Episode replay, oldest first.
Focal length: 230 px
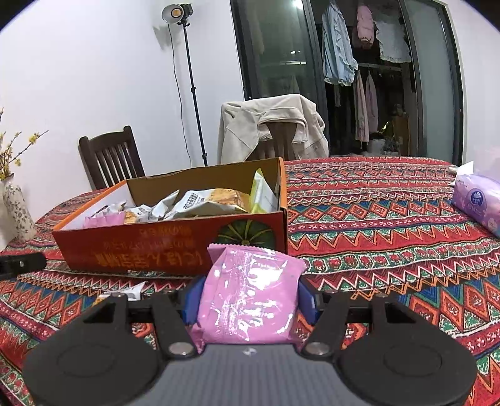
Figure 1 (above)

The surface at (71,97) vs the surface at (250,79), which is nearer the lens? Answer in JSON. {"result": "surface at (71,97)"}
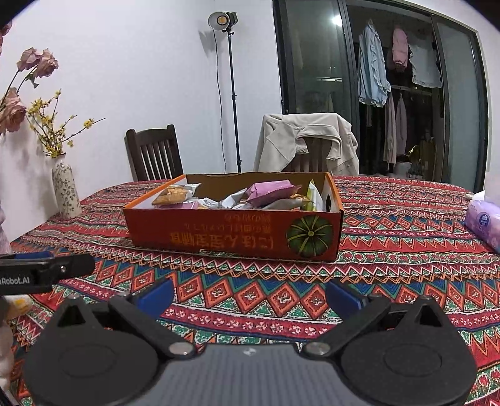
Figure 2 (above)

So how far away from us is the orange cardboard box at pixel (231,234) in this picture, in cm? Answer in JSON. {"result_cm": 30.5}
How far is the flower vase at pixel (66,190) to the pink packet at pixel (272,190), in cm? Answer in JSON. {"result_cm": 58.8}
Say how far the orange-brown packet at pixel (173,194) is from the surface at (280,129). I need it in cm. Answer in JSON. {"result_cm": 98.4}
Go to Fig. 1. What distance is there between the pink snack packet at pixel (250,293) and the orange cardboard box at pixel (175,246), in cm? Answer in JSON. {"result_cm": 13.2}
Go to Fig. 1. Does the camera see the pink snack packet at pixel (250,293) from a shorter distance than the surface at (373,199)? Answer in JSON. {"result": true}
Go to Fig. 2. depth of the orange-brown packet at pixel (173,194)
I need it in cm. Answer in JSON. {"result_cm": 35.8}
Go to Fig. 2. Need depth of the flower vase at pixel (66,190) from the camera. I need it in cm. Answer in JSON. {"result_cm": 50.1}
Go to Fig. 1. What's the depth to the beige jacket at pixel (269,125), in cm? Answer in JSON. {"result_cm": 110.7}
